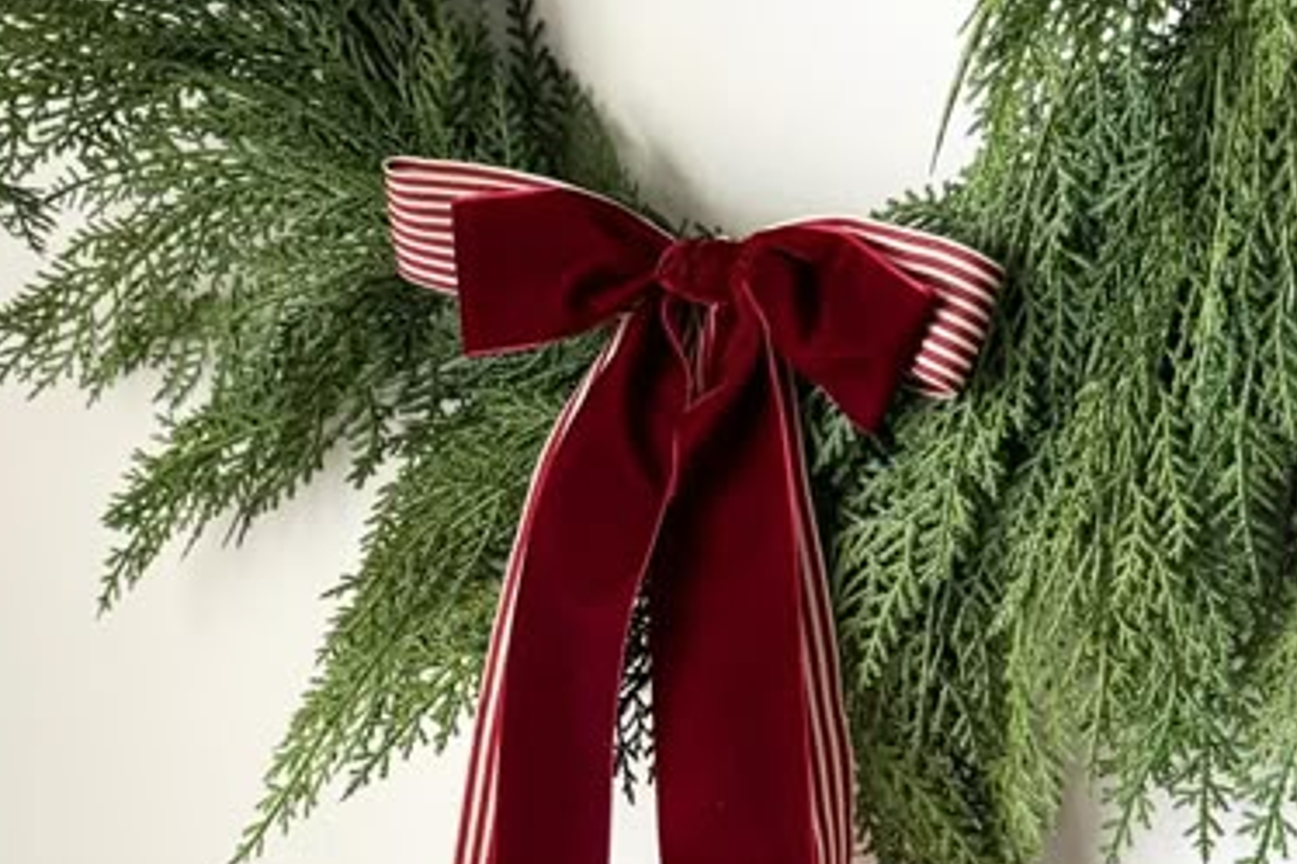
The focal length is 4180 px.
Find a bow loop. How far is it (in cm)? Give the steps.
Pixel: (546, 265)
Edges: (456, 282), (664, 237)
Span in pixels = √((664 - 456)² + (282 - 237)²) = 213 px
True span ≈ 5.8 cm
Depth = focal length × true span / span in pixels = 4180 × 5.8 / 213 = 113.8 cm
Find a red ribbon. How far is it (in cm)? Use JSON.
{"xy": [729, 837], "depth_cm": 112.8}
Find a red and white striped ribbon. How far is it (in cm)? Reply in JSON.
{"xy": [820, 678], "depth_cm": 112.3}
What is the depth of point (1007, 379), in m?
1.108
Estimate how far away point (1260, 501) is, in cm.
108.7
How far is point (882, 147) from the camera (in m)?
1.175
